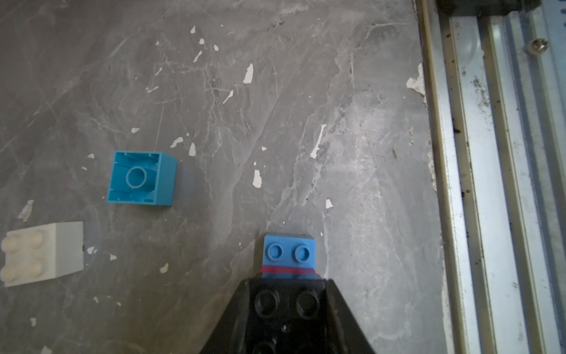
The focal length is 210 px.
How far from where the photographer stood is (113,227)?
149 millimetres

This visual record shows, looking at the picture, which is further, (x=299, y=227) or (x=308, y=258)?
(x=299, y=227)

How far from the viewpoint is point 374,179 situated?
0.15 meters

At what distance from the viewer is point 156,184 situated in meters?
0.13

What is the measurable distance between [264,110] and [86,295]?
173 mm

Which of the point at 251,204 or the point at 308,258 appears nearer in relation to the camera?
the point at 308,258

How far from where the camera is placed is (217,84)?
16.3cm

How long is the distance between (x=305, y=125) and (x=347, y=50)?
68 millimetres

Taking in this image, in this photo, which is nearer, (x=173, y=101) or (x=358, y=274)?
(x=358, y=274)

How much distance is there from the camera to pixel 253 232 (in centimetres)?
14.6

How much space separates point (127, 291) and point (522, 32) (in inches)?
13.43

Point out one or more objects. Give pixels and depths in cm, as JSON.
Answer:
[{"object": "blue brick", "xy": [289, 253], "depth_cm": 10.9}, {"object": "black brick", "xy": [286, 303], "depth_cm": 7.8}]

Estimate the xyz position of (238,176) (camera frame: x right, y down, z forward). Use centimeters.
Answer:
(-3.2, 0.0, 15.2)

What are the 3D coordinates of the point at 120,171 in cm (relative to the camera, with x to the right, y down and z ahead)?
(-10.4, -0.3, 13.3)

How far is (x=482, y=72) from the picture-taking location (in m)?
0.16

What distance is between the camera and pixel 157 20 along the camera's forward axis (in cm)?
17.2

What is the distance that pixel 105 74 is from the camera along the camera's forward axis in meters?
0.17

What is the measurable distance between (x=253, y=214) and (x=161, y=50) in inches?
5.72
